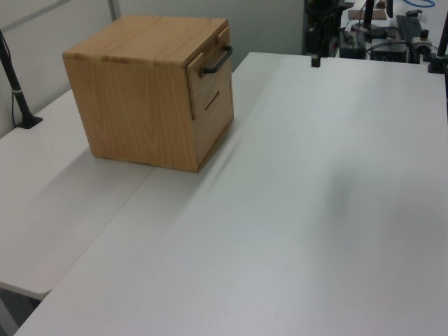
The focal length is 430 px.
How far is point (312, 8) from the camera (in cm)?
96.0
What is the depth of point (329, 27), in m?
1.016
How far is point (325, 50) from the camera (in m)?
1.070
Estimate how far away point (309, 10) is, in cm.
97.1
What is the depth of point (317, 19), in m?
0.968
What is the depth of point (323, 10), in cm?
95.5
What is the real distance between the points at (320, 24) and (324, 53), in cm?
11.4
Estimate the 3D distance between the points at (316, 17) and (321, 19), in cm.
1.8
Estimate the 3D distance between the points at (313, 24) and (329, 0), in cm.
6.1
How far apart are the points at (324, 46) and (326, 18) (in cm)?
8.0
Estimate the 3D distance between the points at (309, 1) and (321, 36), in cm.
8.6
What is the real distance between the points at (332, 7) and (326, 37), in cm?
10.8
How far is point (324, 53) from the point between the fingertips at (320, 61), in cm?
3.0
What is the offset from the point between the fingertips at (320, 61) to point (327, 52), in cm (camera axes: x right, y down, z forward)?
1.9, -2.6, 0.6
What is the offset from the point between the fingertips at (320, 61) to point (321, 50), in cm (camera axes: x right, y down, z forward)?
0.6, -3.1, 1.1
